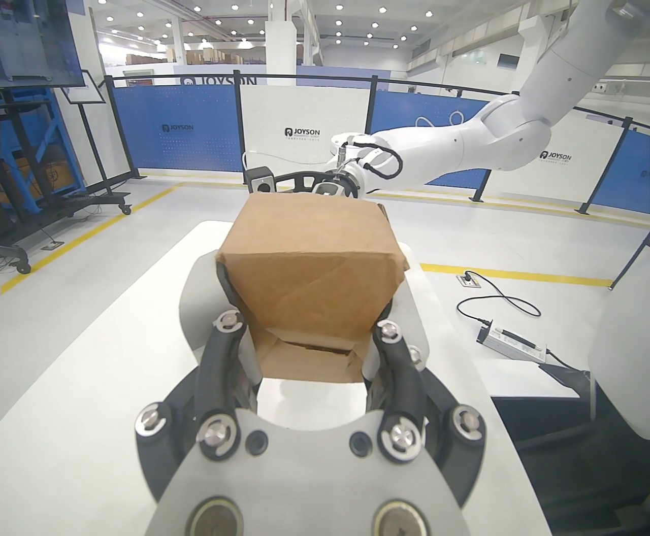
Of pixel 134,119 and pixel 486,95, the camera is farther from pixel 134,119.
Pixel 156,136 appears at a camera distance of 2.82m.
The distance from the camera to pixel 135,158 is 3.00m.
From where the picture was taken, pixel 58,151 is about 2.14m away.
Of the two, pixel 210,311 and pixel 572,192, the one nearest the camera is pixel 210,311.
Pixel 156,136 and pixel 135,158 are 0.46m apart.
